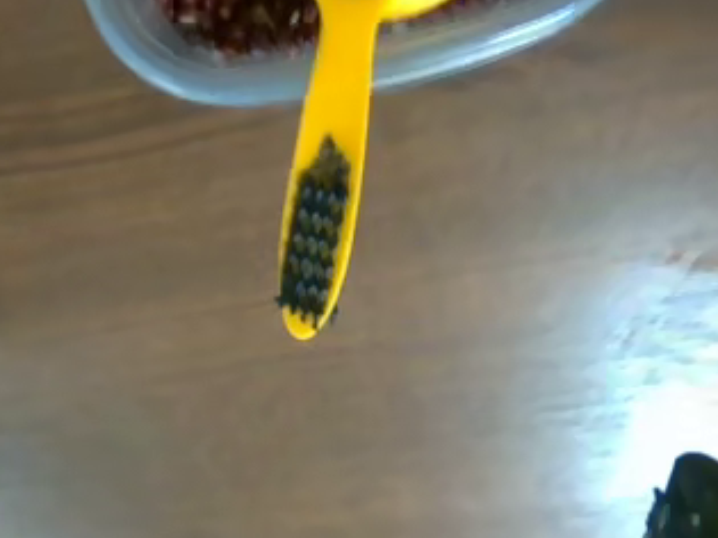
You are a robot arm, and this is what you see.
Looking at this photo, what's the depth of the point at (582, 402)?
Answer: The point at (582, 402) sits about 32.3 centimeters away.
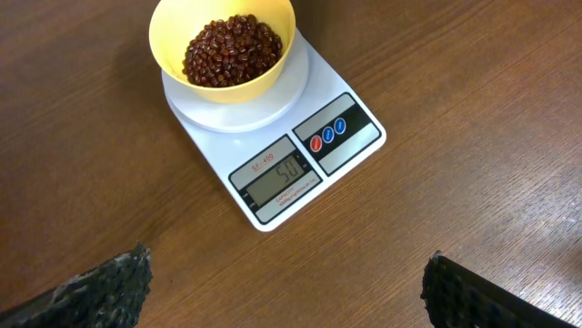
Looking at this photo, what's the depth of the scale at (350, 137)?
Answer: The scale at (350, 137) sits about 28.0 centimeters away.
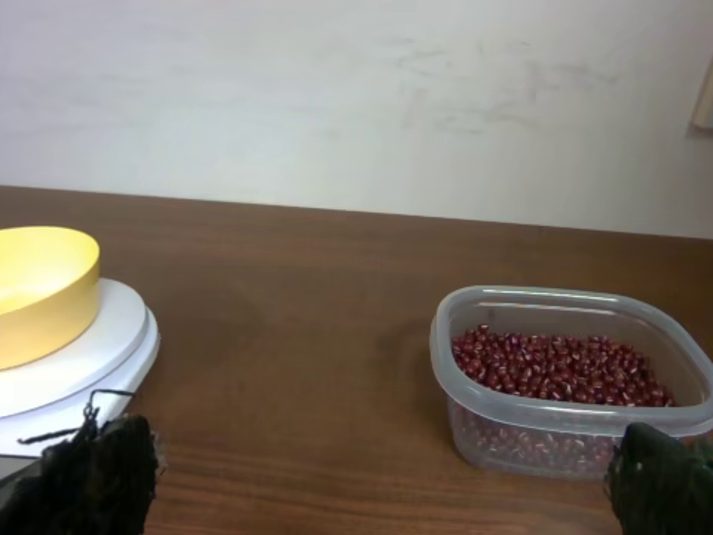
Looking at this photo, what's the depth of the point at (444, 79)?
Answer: The point at (444, 79) sits about 54.5 centimeters away.
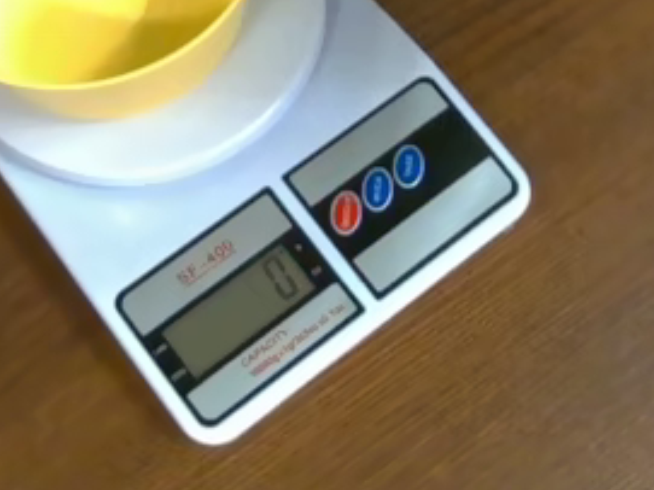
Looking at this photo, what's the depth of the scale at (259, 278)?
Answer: The scale at (259, 278) sits about 27.3 centimeters away.
